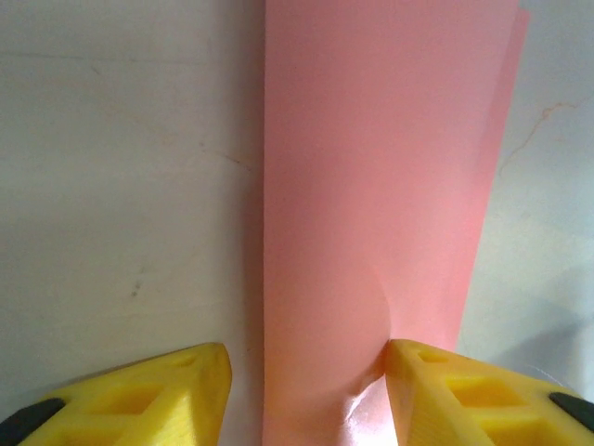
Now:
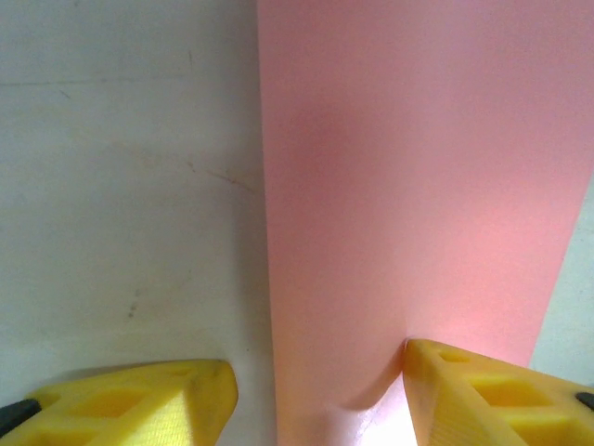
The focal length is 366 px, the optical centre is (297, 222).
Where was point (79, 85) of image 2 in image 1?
[109, 64]
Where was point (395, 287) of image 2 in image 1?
[361, 263]
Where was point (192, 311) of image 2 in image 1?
[192, 289]
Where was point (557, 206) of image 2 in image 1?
[472, 194]
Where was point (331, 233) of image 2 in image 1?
[313, 213]
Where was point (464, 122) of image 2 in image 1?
[410, 122]
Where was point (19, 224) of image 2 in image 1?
[32, 197]
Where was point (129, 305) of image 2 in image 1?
[133, 283]
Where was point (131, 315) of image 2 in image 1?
[133, 294]
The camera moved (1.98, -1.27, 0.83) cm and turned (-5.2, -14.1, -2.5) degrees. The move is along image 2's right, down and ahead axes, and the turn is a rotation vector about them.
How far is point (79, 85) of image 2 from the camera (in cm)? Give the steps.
Same point in image 1: (109, 64)
Lens distortion: small
With the camera's turn undone = (109, 64) rotated by (5.2, 14.1, 2.5) degrees = (214, 33)
Parallax in x = 214 - 79 = 135 px
Pixels from centre = 214 - 297 = -83 px
Depth = (focal length * move right - pixels from centre * move ahead) / parallax = (366 * 1.98 - (-83) * 0.83) / 135 = (724.68 - (-68.89)) / 135 = 793.57 / 135 = 5.9 cm
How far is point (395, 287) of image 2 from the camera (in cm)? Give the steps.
Same point in image 1: (361, 263)
Lens distortion: small
With the camera's turn undone = (361, 263) rotated by (5.2, 14.1, 2.5) degrees = (458, 236)
Parallax in x = 458 - 395 = 63 px
Pixels from centre = 458 - 297 = 161 px
Depth = (focal length * move right - pixels from centre * move ahead) / parallax = (366 * 1.98 - 161 * 0.83) / 63 = (724.68 - 133.63) / 63 = 591.05 / 63 = 9.4 cm
